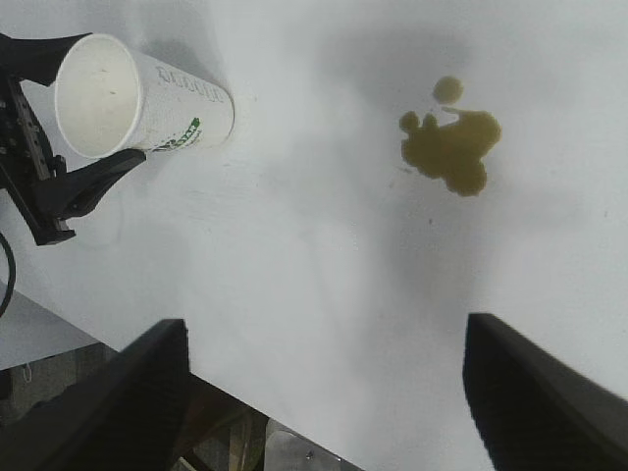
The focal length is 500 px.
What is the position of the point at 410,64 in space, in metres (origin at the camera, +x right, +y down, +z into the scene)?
(0.062, -0.107, 0.338)

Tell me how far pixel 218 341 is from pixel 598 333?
0.301 m

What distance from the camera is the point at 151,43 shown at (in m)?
0.487

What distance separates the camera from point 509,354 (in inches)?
3.80

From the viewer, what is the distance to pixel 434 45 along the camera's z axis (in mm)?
328

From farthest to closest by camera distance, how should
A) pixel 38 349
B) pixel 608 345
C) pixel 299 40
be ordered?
pixel 38 349 > pixel 299 40 > pixel 608 345

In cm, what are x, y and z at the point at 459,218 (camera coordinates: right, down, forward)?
(9.2, -0.4, 32.4)

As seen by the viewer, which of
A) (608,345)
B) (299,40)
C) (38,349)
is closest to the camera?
(608,345)

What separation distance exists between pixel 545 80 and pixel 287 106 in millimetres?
187

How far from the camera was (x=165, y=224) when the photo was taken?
48.7 cm

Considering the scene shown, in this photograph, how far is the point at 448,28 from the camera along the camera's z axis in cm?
32.2

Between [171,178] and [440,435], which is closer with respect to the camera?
[440,435]

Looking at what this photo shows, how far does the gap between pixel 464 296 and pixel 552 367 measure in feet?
0.784

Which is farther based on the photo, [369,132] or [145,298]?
[145,298]

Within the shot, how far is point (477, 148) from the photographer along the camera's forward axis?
0.316 m

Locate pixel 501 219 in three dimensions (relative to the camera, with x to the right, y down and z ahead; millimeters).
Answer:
(113, -3, 309)

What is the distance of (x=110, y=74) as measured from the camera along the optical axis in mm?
333

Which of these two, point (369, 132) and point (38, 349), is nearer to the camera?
point (369, 132)

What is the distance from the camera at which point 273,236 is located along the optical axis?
0.412 meters

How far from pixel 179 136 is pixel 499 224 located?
225 mm

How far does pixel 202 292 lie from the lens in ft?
1.513

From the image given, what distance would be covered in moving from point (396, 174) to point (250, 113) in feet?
0.472

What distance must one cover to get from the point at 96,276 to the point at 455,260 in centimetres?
40.3
